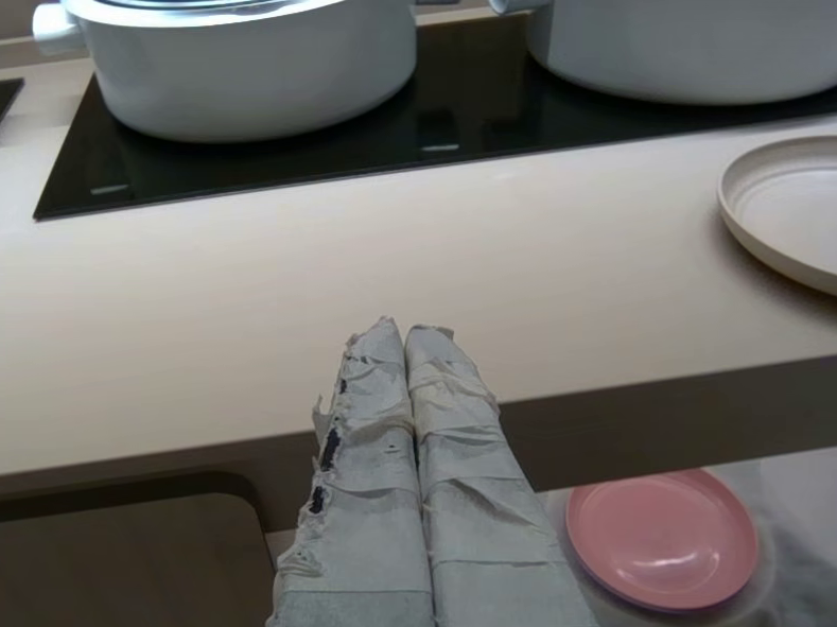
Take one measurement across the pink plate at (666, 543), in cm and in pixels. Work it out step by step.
Actual size ~ 19.0 cm
Opposite edges: (579, 557), (754, 530)
Size in pixels = sqrt((754 - 579)**2 + (557 - 530)**2) = 177 px
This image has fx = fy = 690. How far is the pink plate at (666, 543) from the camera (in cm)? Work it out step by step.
Distance from the camera = focal length * actual size / size in pixels = 690 * 19.0 / 177 = 74.1 cm
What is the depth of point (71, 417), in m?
0.381
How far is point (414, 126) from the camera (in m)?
0.608
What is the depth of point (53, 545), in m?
0.391
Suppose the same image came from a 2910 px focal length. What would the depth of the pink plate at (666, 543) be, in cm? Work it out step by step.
Distance from the camera = focal length * actual size / size in pixels = 2910 * 19.0 / 177 = 312.4 cm
